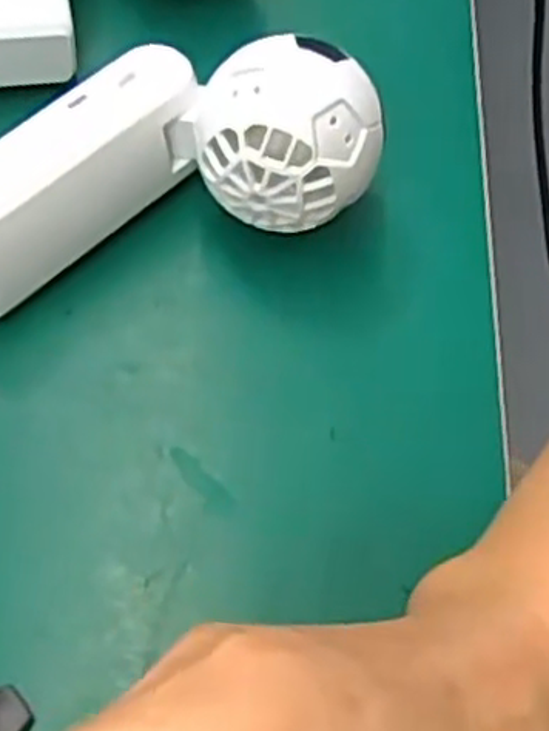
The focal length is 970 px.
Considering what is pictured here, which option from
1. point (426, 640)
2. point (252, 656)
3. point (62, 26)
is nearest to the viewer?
point (252, 656)

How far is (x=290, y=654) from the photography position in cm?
17.9

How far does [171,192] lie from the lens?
1.157 feet

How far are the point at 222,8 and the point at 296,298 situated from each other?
0.167 metres

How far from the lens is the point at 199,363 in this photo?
33.1 centimetres

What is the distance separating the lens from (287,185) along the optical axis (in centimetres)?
31.6

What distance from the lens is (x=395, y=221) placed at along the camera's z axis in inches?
14.80

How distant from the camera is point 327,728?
0.559ft

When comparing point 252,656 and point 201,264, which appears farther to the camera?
point 201,264

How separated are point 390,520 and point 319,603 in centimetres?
3.6

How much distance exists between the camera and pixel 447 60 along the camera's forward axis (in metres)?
0.465

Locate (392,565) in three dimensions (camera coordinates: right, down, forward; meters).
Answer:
(0.036, 0.061, 0.297)

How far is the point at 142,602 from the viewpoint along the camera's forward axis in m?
0.287

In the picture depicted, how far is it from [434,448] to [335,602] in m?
0.063

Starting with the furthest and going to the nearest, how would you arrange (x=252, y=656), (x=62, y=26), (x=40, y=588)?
(x=62, y=26) → (x=40, y=588) → (x=252, y=656)

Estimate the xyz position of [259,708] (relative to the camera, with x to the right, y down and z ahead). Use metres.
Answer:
(-0.003, 0.061, 0.170)

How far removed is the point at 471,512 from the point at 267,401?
7.4 centimetres

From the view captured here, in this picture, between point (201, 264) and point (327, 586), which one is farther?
point (201, 264)

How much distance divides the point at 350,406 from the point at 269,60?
0.115 metres

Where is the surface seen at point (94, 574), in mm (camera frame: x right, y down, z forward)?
(-55, 64, 292)

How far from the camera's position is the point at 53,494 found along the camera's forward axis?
0.303 meters

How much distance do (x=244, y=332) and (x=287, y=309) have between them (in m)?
0.018

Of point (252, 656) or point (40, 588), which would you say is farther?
point (40, 588)
